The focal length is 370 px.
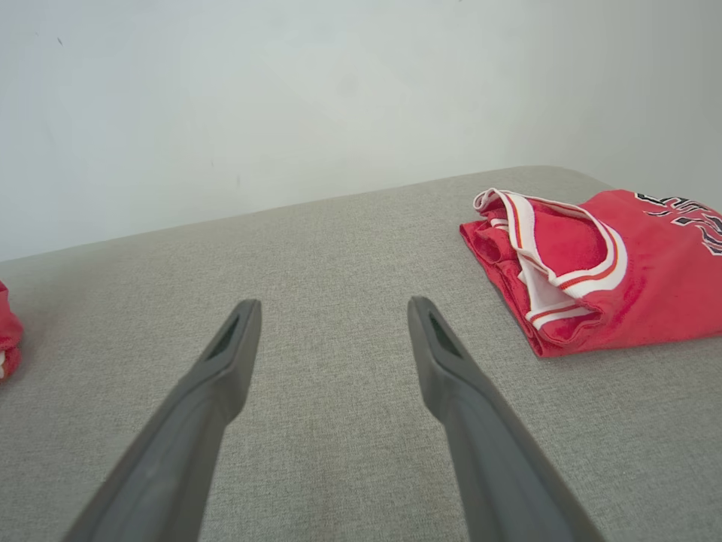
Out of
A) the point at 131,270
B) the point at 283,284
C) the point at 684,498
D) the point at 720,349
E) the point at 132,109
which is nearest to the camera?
the point at 684,498

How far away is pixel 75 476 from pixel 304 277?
0.668 feet

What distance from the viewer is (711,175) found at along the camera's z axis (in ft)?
2.455

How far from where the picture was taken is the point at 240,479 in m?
0.185

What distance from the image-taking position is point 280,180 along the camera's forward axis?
2.133 ft

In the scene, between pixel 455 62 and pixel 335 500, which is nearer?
pixel 335 500

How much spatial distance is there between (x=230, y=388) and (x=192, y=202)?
64.4cm

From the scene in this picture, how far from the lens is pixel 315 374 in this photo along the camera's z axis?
0.232m

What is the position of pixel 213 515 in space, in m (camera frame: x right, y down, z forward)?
(-0.074, 0.122, 0.171)

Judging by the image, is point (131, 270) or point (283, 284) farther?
point (131, 270)

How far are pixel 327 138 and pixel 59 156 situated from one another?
434 mm

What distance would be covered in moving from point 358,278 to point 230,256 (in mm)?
143

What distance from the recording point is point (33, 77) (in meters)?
0.526

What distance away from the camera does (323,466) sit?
0.612ft

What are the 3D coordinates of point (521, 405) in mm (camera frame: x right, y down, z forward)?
(90, 75, 203)

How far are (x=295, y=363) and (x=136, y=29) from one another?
0.556 meters

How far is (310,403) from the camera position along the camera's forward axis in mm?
216

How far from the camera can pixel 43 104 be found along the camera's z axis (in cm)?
54.4

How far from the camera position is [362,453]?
0.190 meters

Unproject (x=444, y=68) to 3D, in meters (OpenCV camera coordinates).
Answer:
(0.128, -0.311, 0.596)

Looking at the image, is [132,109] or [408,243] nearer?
[408,243]

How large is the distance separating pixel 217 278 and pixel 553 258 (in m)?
0.273

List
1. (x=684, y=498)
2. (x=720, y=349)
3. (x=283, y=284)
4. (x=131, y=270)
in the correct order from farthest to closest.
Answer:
(x=131, y=270) > (x=283, y=284) > (x=720, y=349) > (x=684, y=498)
